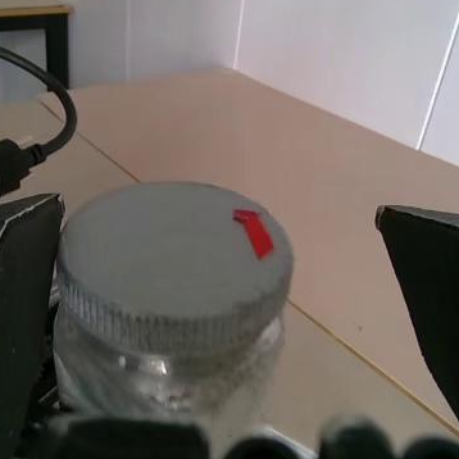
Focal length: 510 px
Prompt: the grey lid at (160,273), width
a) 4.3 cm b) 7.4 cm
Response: a

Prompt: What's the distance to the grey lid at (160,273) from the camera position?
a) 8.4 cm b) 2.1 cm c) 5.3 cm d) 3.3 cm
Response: a

